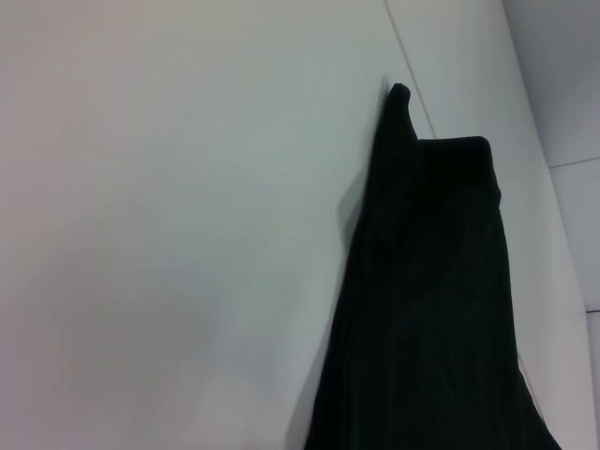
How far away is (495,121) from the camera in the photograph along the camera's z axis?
0.632 meters

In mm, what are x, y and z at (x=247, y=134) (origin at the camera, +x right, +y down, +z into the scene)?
(-16, -33, 198)

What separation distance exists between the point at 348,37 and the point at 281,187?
124 millimetres

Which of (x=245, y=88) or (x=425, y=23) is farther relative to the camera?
(x=425, y=23)

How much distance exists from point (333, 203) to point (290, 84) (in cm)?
5.3

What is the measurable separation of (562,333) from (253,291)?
0.740 meters

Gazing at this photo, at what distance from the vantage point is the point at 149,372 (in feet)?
0.467

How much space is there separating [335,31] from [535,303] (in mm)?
498

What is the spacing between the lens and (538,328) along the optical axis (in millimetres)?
652

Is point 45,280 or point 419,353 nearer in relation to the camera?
point 45,280

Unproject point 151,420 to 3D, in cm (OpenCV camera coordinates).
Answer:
(-3.5, 4.7, 14.0)

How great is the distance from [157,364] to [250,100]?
0.101 meters

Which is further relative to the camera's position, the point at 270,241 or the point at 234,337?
the point at 270,241

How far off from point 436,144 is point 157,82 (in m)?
0.197

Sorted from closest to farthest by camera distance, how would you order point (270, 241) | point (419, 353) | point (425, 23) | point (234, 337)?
point (234, 337)
point (270, 241)
point (419, 353)
point (425, 23)

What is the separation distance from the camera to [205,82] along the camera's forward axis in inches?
7.20

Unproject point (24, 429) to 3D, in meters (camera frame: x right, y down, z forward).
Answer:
(-0.053, 0.039, 0.113)

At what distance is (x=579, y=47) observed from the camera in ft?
2.803

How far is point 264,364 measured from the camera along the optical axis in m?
0.185

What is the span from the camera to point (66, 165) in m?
0.132

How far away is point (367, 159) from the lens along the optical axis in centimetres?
29.0

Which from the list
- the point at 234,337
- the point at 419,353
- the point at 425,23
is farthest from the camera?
the point at 425,23

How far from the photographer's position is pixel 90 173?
0.450 feet
